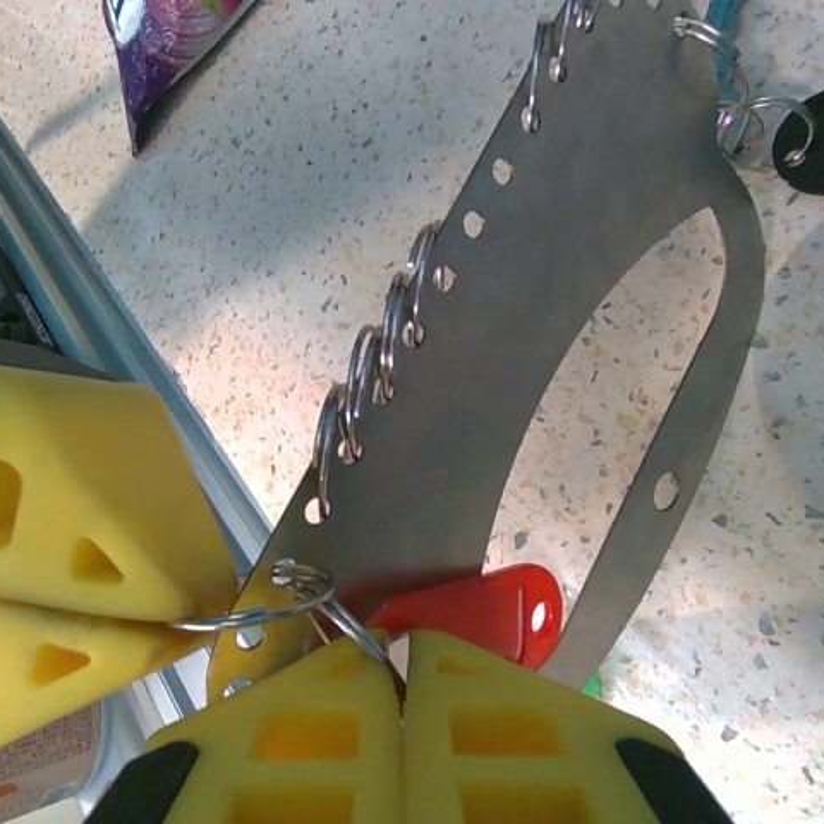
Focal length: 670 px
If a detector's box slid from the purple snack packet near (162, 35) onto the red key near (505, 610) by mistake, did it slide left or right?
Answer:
Right.
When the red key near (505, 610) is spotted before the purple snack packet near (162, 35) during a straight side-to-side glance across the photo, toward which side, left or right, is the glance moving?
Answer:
Left.
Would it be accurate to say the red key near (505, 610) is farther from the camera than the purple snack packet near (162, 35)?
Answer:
No.
